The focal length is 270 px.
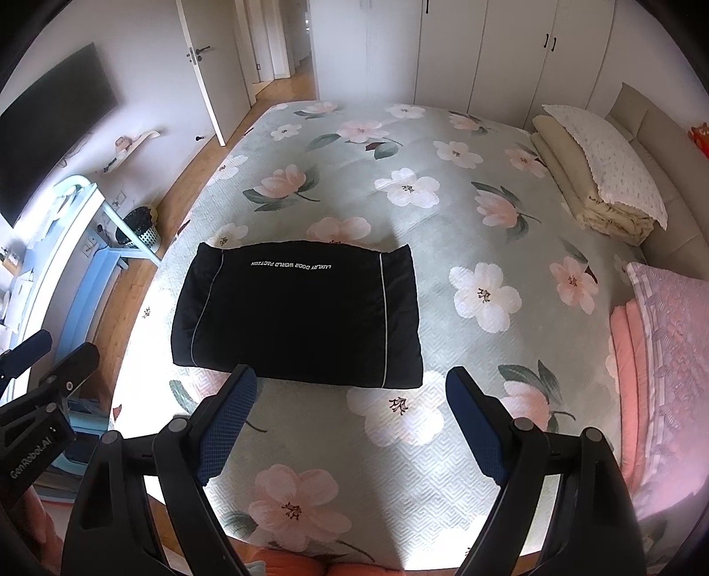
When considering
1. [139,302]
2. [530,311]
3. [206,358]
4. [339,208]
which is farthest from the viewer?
[139,302]

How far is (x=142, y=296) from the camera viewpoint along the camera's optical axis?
115.3 centimetres

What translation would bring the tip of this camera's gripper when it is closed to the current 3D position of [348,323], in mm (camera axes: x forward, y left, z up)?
(347, 7, -19)

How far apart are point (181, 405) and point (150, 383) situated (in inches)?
4.40

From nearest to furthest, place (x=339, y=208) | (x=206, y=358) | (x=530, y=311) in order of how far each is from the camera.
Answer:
(x=206, y=358) → (x=530, y=311) → (x=339, y=208)

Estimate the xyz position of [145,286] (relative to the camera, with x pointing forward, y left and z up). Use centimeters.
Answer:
(118.4, 115.1, 3.2)

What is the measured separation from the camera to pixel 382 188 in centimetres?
75.1

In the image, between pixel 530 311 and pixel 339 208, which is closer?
pixel 530 311

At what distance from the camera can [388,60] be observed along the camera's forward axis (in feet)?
4.19

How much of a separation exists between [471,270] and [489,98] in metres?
1.65

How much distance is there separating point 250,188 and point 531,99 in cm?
196.3

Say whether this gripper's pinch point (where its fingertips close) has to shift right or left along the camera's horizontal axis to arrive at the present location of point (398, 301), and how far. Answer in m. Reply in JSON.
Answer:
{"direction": "right", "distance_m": 0.082}

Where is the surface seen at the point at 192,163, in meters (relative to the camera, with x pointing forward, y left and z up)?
(1.720, 1.277, 1.034)

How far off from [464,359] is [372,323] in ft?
0.71

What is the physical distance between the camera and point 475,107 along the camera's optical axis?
145.5cm

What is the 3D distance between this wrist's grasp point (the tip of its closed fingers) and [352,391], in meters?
0.39

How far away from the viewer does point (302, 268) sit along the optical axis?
0.52 metres

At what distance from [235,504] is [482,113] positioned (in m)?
2.34

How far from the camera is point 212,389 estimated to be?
1.595 feet

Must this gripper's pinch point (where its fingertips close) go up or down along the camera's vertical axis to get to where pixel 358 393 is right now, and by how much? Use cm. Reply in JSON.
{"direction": "down", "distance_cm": 15.6}

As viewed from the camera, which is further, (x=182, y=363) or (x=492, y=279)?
(x=492, y=279)

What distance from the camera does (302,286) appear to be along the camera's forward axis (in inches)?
19.78

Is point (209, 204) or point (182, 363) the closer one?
point (182, 363)

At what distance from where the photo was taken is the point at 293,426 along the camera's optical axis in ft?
1.50

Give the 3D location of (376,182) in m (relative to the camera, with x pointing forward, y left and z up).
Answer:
(0.764, -0.074, 0.330)

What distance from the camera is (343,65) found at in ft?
4.39

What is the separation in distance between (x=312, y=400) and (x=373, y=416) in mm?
119
